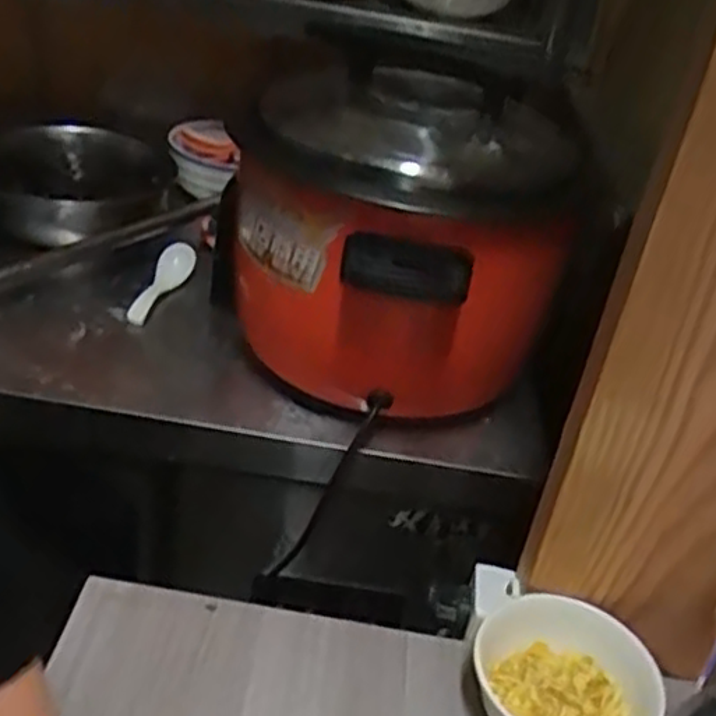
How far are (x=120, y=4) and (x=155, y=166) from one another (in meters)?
0.303

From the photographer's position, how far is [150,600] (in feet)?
2.033

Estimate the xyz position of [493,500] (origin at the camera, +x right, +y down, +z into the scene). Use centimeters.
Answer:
(12.4, 13.0, 78.8)

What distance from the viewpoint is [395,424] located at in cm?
78.4

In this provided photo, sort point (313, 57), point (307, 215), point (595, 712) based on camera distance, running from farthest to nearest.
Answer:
1. point (313, 57)
2. point (307, 215)
3. point (595, 712)

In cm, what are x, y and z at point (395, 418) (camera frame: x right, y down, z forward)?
(3.4, 5.4, 77.6)

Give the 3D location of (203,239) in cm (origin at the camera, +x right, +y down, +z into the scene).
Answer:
(-17.9, -13.7, 100.4)

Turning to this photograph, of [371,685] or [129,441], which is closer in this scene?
[371,685]

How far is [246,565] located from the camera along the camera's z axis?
2.794ft

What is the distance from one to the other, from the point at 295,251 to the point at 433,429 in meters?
0.214

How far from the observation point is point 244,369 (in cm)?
83.5

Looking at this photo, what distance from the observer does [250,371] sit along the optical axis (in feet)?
2.730

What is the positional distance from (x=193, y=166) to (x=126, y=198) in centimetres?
9.1

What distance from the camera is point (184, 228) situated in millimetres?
1008

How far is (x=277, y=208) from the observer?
2.252 ft

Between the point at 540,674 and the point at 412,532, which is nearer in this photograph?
the point at 540,674

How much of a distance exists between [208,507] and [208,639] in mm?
226

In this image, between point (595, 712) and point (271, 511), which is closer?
point (595, 712)

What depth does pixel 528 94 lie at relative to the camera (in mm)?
789

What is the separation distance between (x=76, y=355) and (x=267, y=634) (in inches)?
14.05

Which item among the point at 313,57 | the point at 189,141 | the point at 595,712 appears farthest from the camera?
the point at 189,141

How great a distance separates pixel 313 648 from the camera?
61.1 cm

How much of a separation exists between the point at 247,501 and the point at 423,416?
0.626 ft
